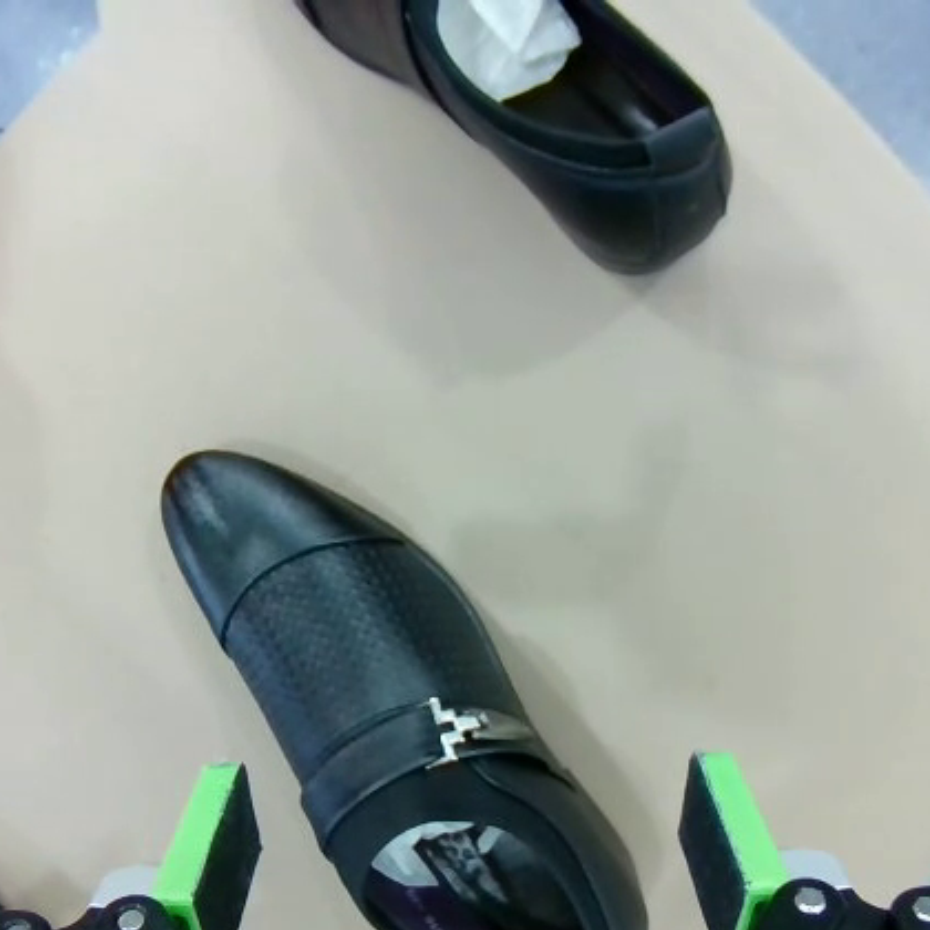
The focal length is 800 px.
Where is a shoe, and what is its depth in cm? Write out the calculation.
Pixel: (342, 576)
Edges: (302, 797), (503, 671)
Apparent size = sqrt((503 - 302)^2 + (797 - 671)^2) = 237 px
Actual size ≈ 9.0 cm
Distance from the camera = focal length * actual size / apparent size = 800 * 9.0 / 237 = 30.4 cm
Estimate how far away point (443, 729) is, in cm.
26.0
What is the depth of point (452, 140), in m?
0.315
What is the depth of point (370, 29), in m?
0.271
